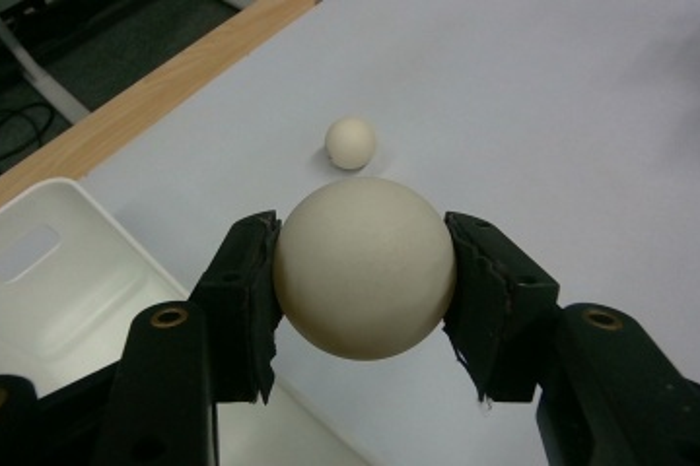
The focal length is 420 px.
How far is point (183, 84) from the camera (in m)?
0.458
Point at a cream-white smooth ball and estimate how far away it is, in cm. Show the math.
Position in the image: (364, 257)
Opposite edges: (275, 267), (454, 267)
Apparent size = 454 - 275 = 179 px
Physical size ~ 3.9 cm
Distance from the camera = focal length * physical size / apparent size = 420 * 3.9 / 179 = 9.2 cm
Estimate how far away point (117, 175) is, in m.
0.366
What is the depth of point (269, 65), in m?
0.425
